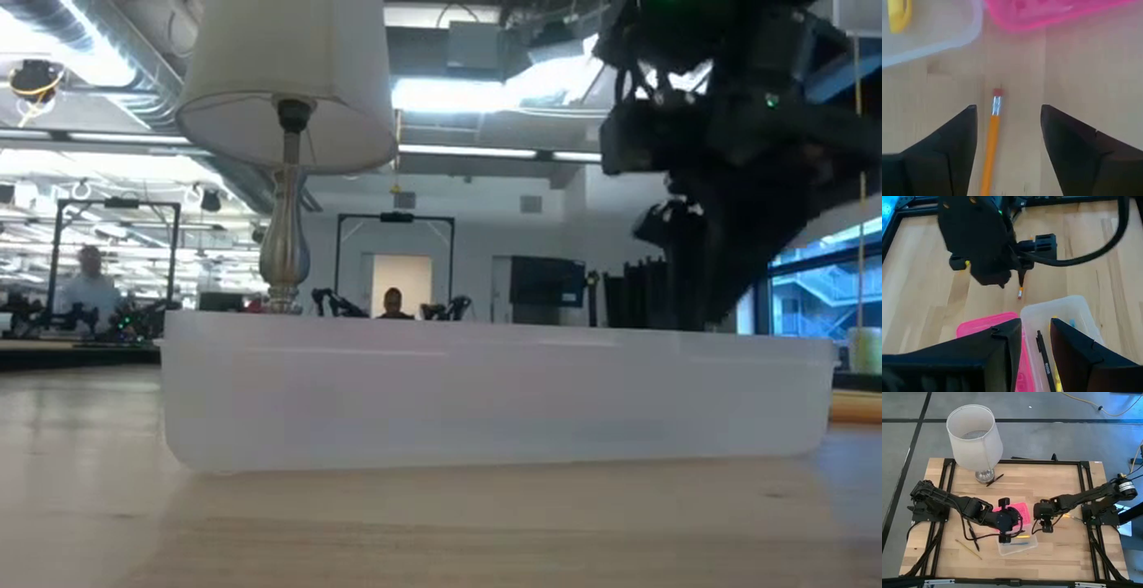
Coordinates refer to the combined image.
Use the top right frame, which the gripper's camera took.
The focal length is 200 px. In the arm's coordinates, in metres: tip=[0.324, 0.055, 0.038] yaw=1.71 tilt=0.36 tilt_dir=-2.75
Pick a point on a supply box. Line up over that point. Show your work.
Supply box: pixel (886, 33)
Going straight down, the gripper lands at: (1009, 108)
Offset right in the image ≈ -0.097 m
Offset up in the image ≈ 0.058 m
Image right, in the arm's axes = (cos(yaw), sin(yaw)) = (cos(1.71), sin(1.71)) = (-0.139, 0.990)
Image up, in the arm's axes = (-sin(yaw), cos(yaw)) = (-0.990, -0.139)
Move = offset right × image right + offset up × image up = -0.097 × (-0.139, 0.990) + 0.058 × (-0.990, -0.139) = (-0.044, -0.104) m
Goal = tip + move = (0.324, 0.055) + (-0.044, -0.104) = (0.280, -0.049) m
Distance to move = √((-0.044)² + (-0.104)²) = 0.113 m
Lined up before the move (within 0.02 m)? 0.113 ≥ 0.02, so no
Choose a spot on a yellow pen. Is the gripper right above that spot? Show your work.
Yellow pen: pixel (897, 1)
Going straight down, the gripper lands at: (1009, 108)
Offset right in the image ≈ -0.080 m
Offset up in the image ≈ 0.078 m
Image right, in the arm's axes = (cos(yaw), sin(yaw)) = (cos(1.71), sin(1.71)) = (-0.139, 0.990)
Image up, in the arm's axes = (-sin(yaw), cos(yaw)) = (-0.990, -0.139)
Move = offset right × image right + offset up × image up = -0.080 × (-0.139, 0.990) + 0.078 × (-0.990, -0.139) = (-0.066, -0.090) m
Goal = tip + move = (0.324, 0.055) + (-0.066, -0.090) = (0.258, -0.035) m
Distance to move = √((-0.066)² + (-0.090)²) = 0.112 m
Lined up (within 0.02 m)? 0.112 ≥ 0.02, so no
